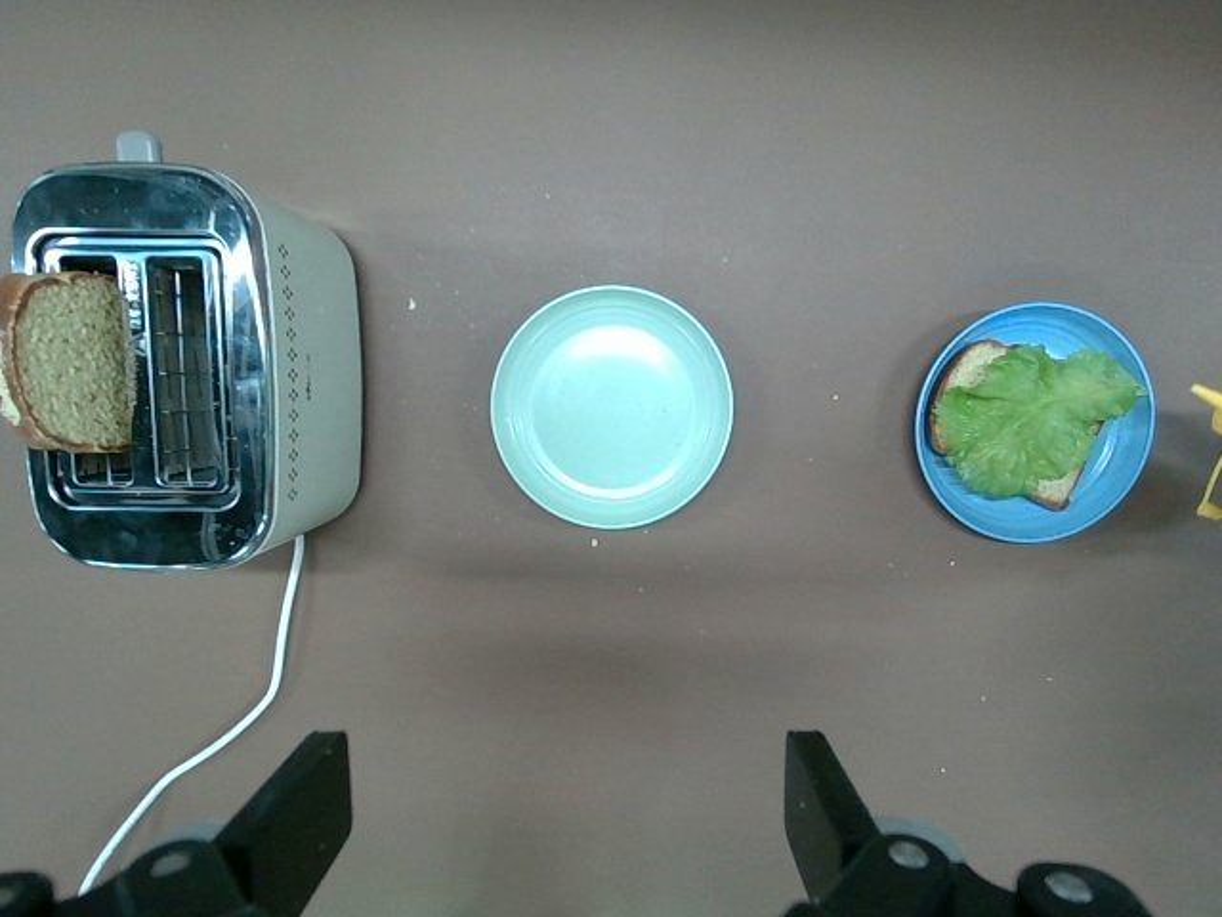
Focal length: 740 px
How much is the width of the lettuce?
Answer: 14.9 centimeters.
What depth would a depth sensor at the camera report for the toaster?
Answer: 44.4 centimeters.
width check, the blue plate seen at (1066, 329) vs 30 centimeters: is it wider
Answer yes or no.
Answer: No.
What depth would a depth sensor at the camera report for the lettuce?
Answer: 59.4 centimeters.
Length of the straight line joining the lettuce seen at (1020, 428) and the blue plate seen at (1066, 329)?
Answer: 9.6 centimeters.
